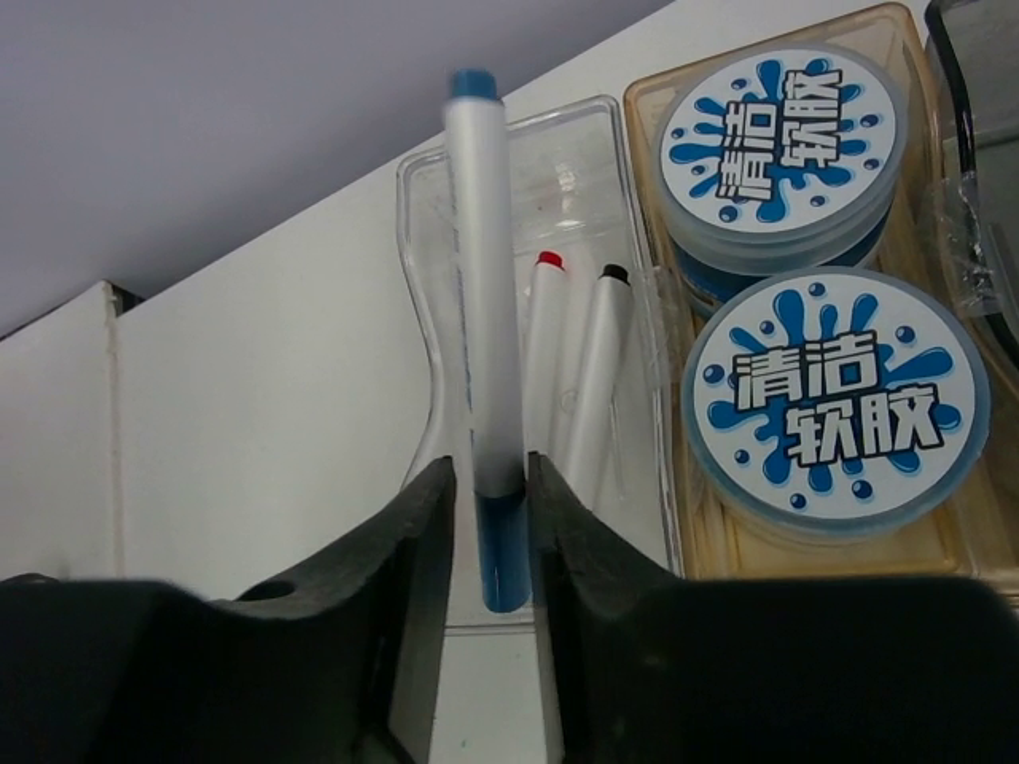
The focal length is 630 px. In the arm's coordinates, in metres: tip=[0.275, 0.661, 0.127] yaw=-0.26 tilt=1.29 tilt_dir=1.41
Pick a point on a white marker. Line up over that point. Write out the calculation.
White marker: pixel (610, 311)
Going straight down, the gripper lands at: (490, 467)
Offset right in the image ~ 0.019 m
Offset up in the image ~ 0.077 m
Image right, in the arm's axes = (cos(yaw), sin(yaw)) = (cos(-0.26), sin(-0.26)) = (0.966, -0.257)
Image up, in the arm's axes = (-sin(yaw), cos(yaw)) = (0.257, 0.966)
Move = offset right * image right + offset up * image up = 0.019 * (0.966, -0.257) + 0.077 * (0.257, 0.966) = (0.038, 0.069) m
New position = tip + move = (0.275, 0.661) + (0.038, 0.069) = (0.313, 0.730) m
Length of the move = sqrt(0.038**2 + 0.069**2) = 0.079 m
Lined up before moving (within 0.02 m)? 0.079 >= 0.02, so no
